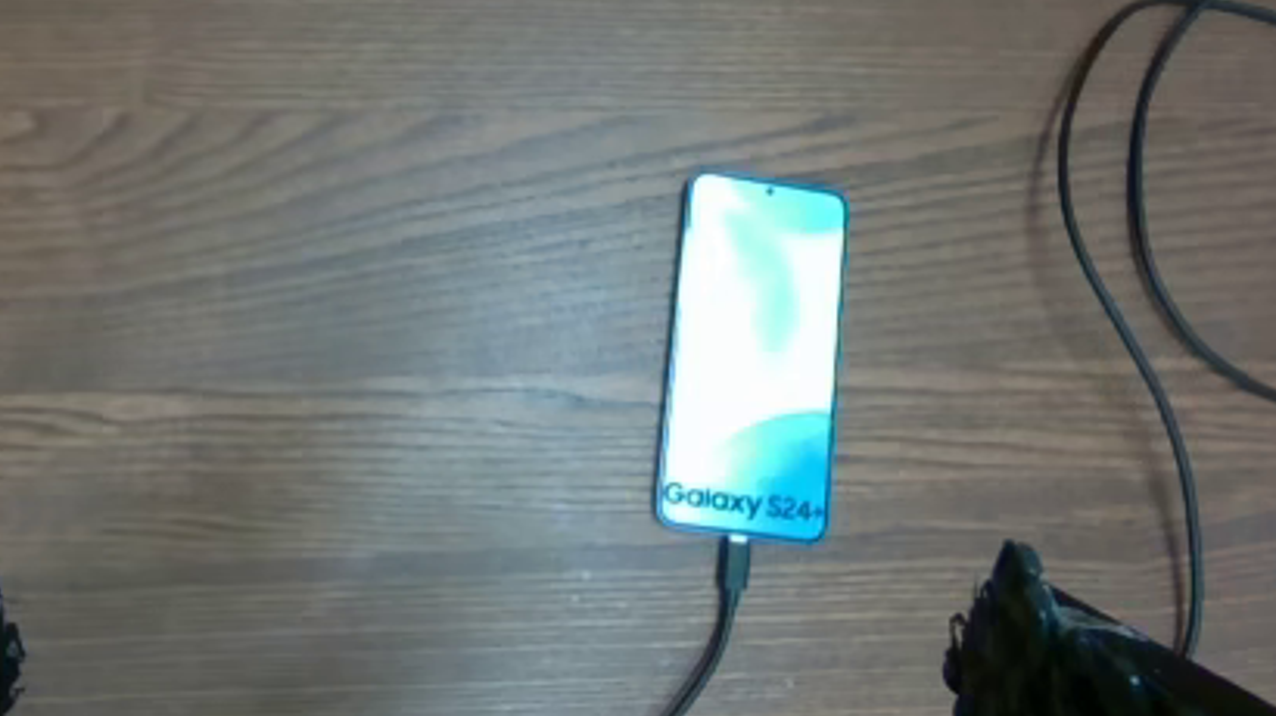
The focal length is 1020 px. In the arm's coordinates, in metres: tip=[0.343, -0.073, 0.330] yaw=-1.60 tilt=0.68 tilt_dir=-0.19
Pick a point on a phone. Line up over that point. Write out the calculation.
Phone: pixel (754, 356)
Spot straight below the gripper: (395, 519)
Offset right in the image ≈ 0.154 m
Offset up in the image ≈ 0.071 m
Image right, in the arm's axes = (cos(yaw), sin(yaw)) = (cos(-1.60), sin(-1.60)) = (-0.029, -1.000)
Image up, in the arm's axes = (-sin(yaw), cos(yaw)) = (1.000, -0.029)
Move = offset right × image right + offset up × image up = 0.154 × (-0.029, -1.000) + 0.071 × (1.000, -0.029) = (0.067, -0.156) m
Target = tip + move = (0.343, -0.073) + (0.067, -0.156) = (0.410, -0.229) m
Distance to move = √(0.067² + (-0.156)²) = 0.170 m
Lined up before the move (within 0.02 m)? 0.170 ≥ 0.02, so no
